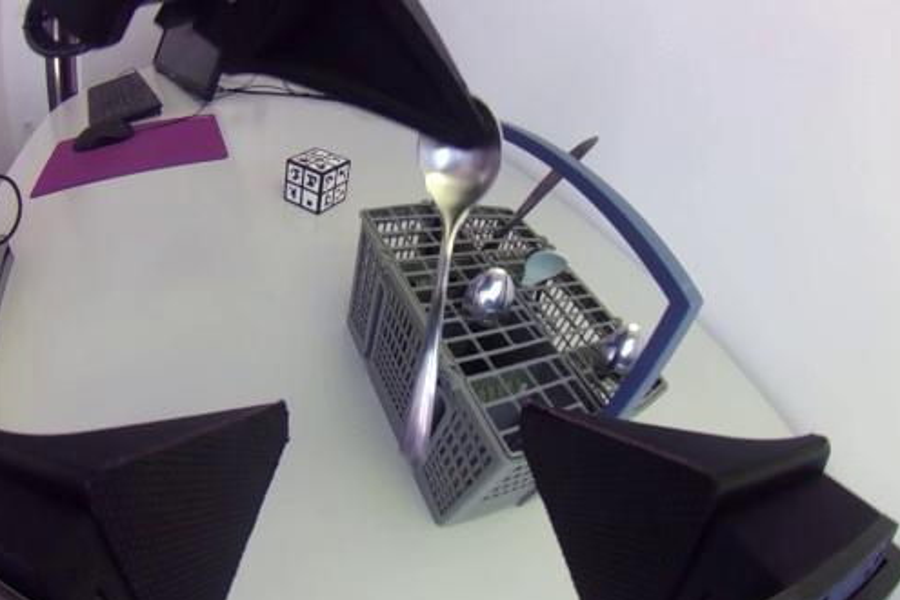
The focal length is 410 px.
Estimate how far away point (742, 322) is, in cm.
48.2
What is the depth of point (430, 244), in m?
0.295
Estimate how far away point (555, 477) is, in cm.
8.2
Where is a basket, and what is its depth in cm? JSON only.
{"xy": [517, 362], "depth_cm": 23.1}
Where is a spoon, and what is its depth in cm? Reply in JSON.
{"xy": [488, 299], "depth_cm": 23.4}
